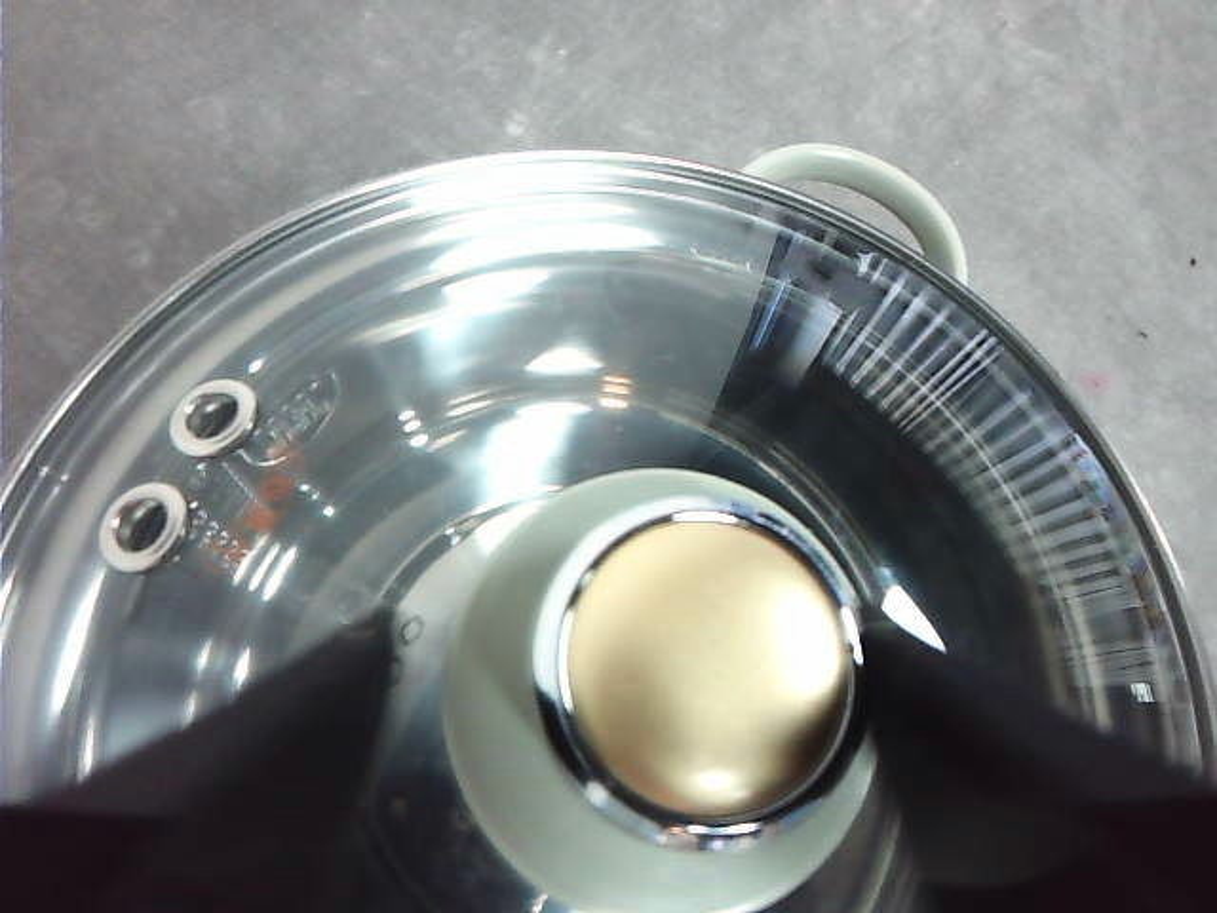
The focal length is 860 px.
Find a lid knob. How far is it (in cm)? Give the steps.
Position in the image: (708, 666)
Endpoints: (601, 562), (812, 773)
Apparent size = √((812 − 601)² + (773 − 562)²) = 298 px
Real size ≈ 3.8 cm
Depth = focal length × real size ÷ apparent size = 860 × 3.8 ÷ 298 = 11.0 cm
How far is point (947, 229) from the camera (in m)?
0.231
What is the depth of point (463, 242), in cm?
20.1
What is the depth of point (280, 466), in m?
0.193
